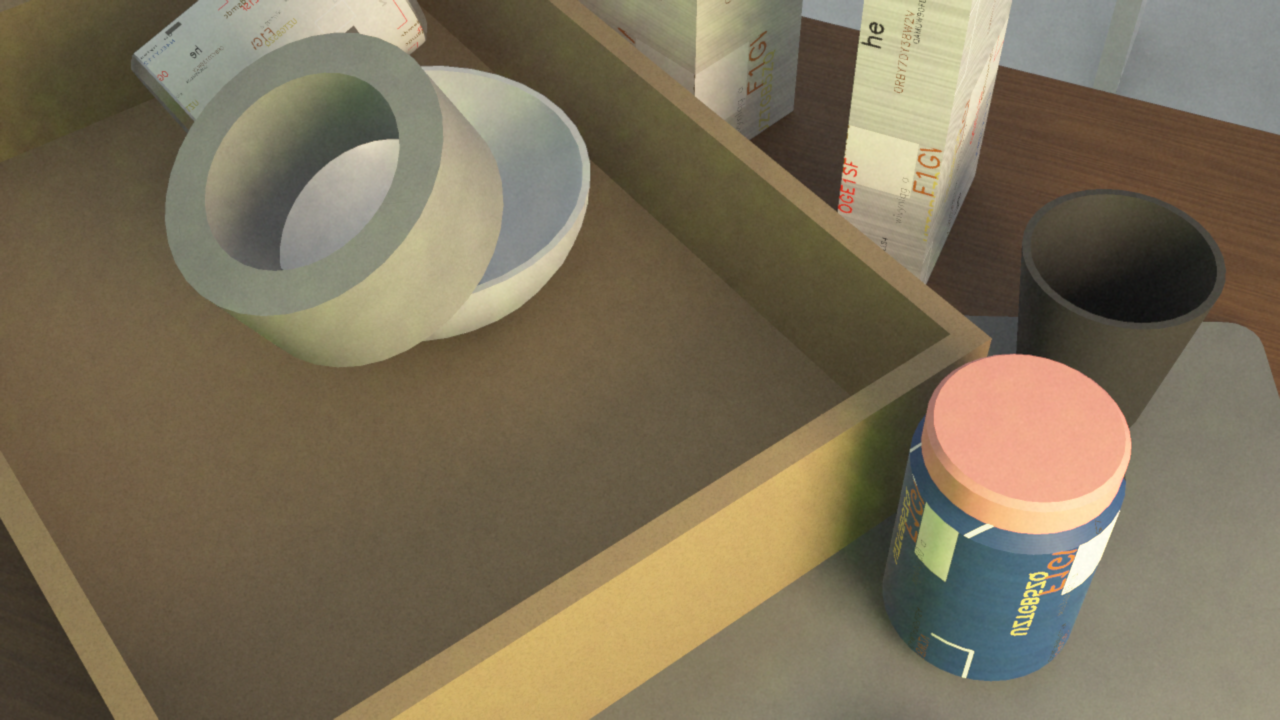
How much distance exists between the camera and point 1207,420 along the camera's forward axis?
58.2 cm

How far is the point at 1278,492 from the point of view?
55.9 cm

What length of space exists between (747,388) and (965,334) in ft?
0.35

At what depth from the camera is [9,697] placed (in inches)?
20.11

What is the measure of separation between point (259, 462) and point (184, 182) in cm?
11.2

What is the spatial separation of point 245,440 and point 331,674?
0.11 meters

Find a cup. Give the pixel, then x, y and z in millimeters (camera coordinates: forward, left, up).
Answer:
(1117, 280), at (580, -186, 31)

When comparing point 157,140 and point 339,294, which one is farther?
point 157,140

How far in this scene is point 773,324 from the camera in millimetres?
613

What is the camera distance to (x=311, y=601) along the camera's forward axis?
1.733 feet

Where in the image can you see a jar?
[1004, 515]

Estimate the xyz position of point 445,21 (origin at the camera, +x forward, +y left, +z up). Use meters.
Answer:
(0.744, 0.097, 0.169)

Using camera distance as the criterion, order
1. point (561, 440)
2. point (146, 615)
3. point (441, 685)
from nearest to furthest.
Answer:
point (441, 685)
point (146, 615)
point (561, 440)

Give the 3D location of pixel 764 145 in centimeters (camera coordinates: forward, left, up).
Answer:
(69.7, -5.8, 10.0)

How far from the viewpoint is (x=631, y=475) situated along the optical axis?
0.56 m

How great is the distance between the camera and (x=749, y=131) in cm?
69.4

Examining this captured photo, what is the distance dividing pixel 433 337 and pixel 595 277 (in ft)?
0.28

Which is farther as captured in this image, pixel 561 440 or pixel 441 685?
pixel 561 440

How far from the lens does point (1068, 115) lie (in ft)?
2.33
